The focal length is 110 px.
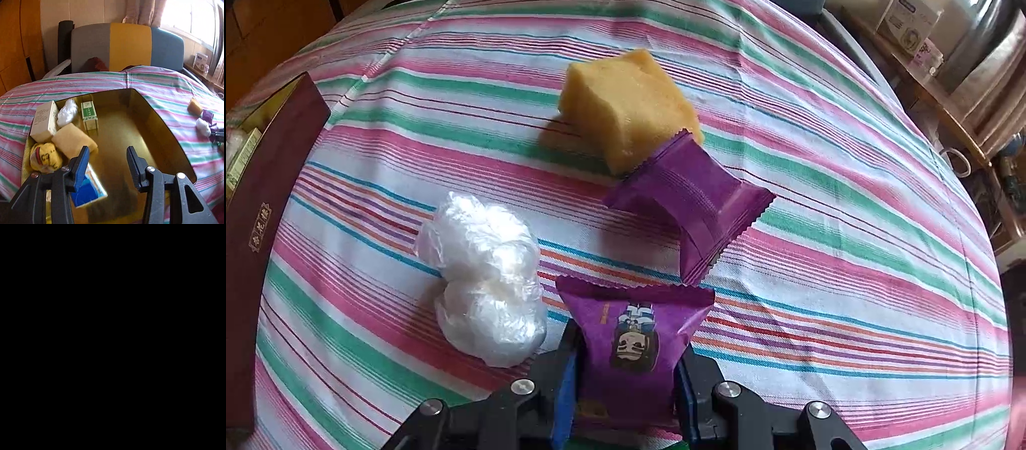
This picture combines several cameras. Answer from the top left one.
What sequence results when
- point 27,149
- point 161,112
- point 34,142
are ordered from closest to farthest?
point 27,149 → point 34,142 → point 161,112

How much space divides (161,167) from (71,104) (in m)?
0.244

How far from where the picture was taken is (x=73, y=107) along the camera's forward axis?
0.242 m

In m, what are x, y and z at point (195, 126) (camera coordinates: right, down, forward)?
(0.276, 0.040, 0.266)

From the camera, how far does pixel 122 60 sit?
0.877m

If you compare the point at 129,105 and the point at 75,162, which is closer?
the point at 75,162

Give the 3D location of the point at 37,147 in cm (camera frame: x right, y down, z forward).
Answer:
(-13.7, 6.3, 15.0)

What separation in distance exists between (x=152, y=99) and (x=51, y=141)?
32.7cm

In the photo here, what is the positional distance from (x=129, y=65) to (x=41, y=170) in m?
0.970

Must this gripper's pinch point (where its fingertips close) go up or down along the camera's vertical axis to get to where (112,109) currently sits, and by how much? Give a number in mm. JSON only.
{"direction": "up", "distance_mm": 50}

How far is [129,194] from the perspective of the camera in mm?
139

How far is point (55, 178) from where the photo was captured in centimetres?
5.7

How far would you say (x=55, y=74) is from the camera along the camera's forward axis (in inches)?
26.35

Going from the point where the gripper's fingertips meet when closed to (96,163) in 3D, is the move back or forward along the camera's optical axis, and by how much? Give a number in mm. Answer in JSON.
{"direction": "forward", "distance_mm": 55}

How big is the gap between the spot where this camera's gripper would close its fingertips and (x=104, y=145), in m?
0.091

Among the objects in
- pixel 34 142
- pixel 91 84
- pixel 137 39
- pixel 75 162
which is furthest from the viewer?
pixel 137 39

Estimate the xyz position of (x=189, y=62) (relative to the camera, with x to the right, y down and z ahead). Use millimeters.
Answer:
(1040, -694, 1031)

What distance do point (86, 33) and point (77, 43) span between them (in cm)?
13.4

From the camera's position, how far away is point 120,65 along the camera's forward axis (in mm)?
901

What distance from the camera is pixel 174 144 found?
16.4 centimetres

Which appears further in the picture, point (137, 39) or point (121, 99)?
point (137, 39)

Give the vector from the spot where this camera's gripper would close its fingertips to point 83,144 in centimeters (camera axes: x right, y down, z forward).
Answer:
(-4.4, 1.2, 4.6)

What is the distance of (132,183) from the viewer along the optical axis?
15.4cm

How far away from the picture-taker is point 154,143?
0.696 feet

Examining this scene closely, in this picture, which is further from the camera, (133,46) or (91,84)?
(133,46)

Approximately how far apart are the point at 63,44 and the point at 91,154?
3.679 ft

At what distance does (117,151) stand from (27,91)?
54.7 centimetres
